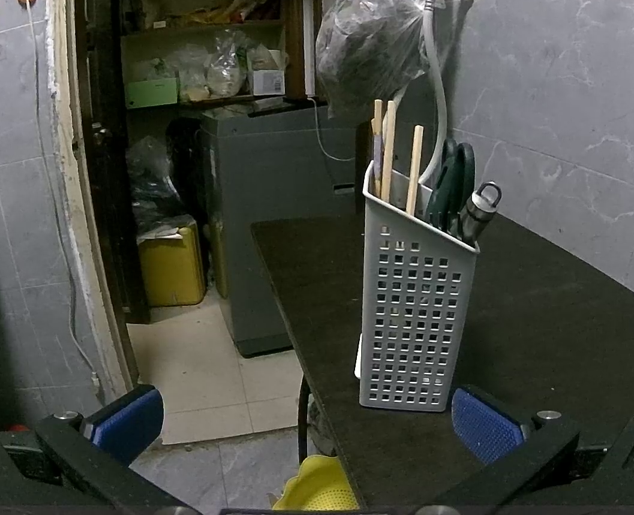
So how far away from us is the point at (503, 101) in this picture? In cm, please.
From where the picture was taken, the point at (503, 101) is about 77.2 cm away.
Checking: how far is the point at (594, 26) from my camera right now? In cm, please.
The point at (594, 26) lies at roughly 51.3 cm from the camera.
How far away does the point at (311, 160) sit from the point where this was shot? In cm, please.
The camera sees the point at (311, 160) at a depth of 136.7 cm.
Along the viewing direction, how far away is the point at (0, 271)? In cm, please.
The distance between the camera and the point at (0, 271) comes out to 87.6 cm.
Farther one, the point at (545, 2) or the point at (321, 27)?
Between the point at (321, 27) and the point at (545, 2), the one that lies farther from the camera is the point at (321, 27).
How far is the point at (578, 276) from me, looking through this camera? In cm, please.
The z-distance from the camera to the point at (578, 276) is 57.1 cm.
